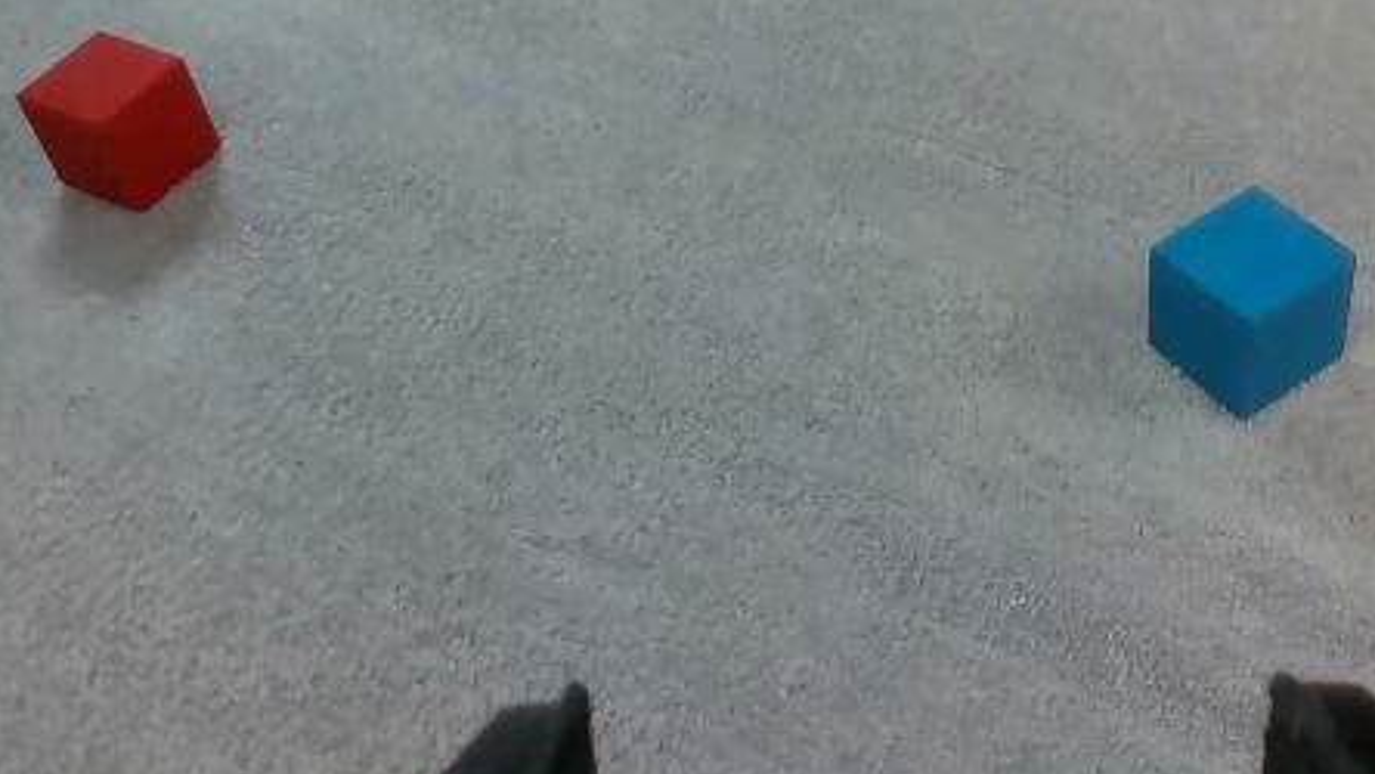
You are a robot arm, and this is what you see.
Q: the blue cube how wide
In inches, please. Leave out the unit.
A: 2.2
